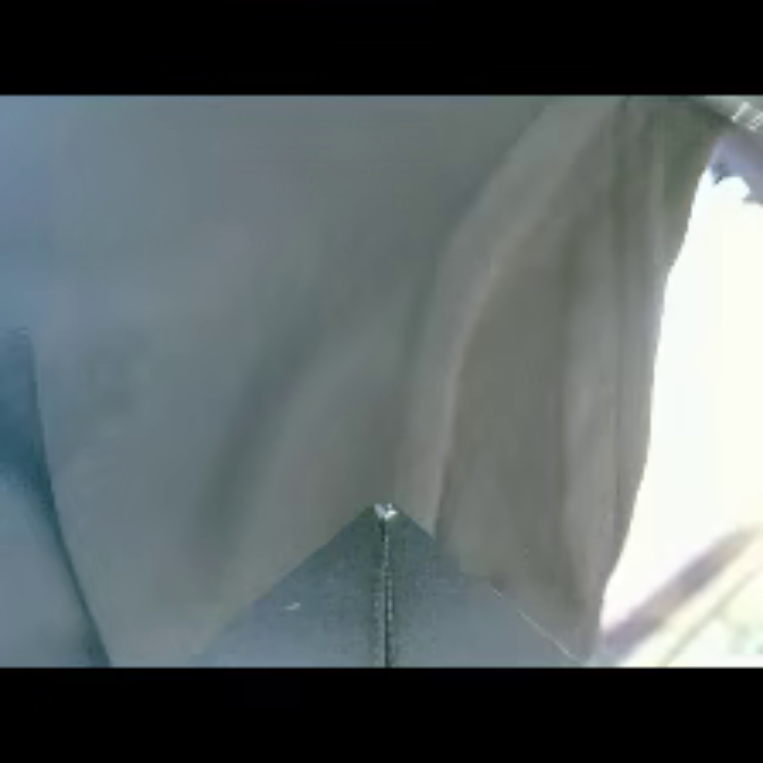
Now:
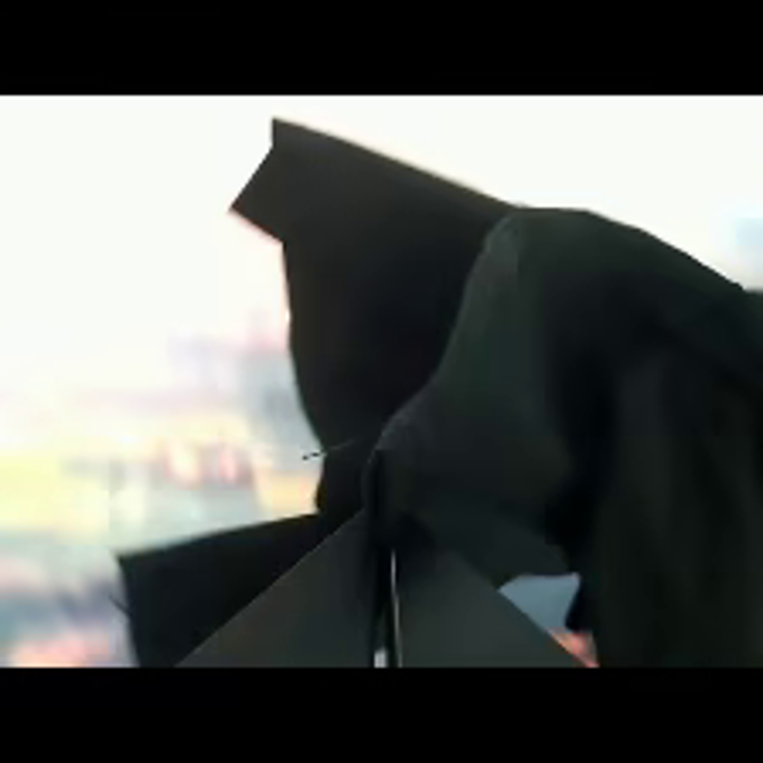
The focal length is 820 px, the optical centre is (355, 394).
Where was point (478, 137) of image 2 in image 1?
out of view
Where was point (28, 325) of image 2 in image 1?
out of view
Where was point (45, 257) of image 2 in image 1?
out of view
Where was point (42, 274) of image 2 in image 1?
out of view
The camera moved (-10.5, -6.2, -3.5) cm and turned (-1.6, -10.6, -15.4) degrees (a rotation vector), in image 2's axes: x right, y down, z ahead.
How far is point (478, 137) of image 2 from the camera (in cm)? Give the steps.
Match in image 1: out of view, so can't triangulate
Depth by eye ≈ 38.2 cm
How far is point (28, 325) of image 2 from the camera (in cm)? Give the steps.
Match in image 1: out of view, so can't triangulate
Depth by eye ≈ 26.4 cm
